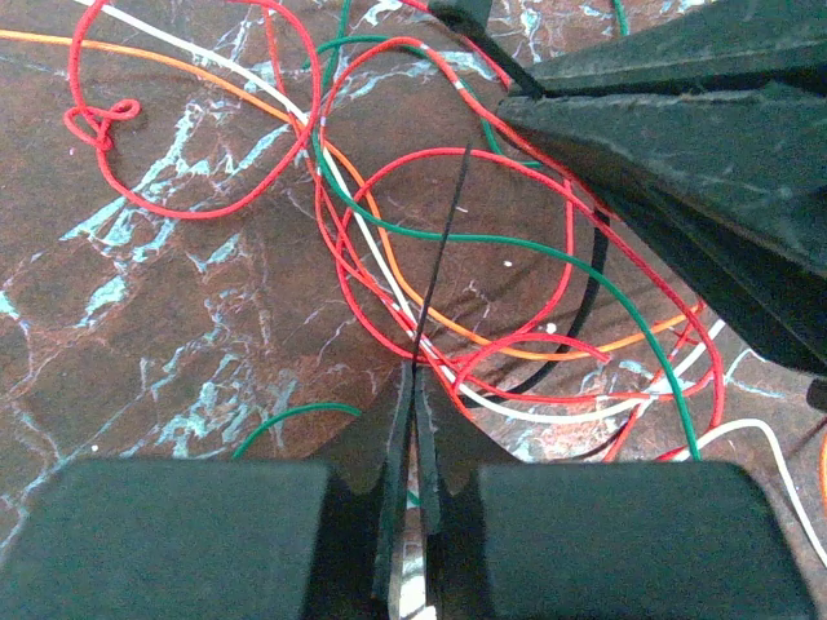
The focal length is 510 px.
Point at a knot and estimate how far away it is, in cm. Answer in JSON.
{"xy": [98, 119], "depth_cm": 14.8}
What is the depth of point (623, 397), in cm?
16.1
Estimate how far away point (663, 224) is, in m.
0.101
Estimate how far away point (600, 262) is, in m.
0.163
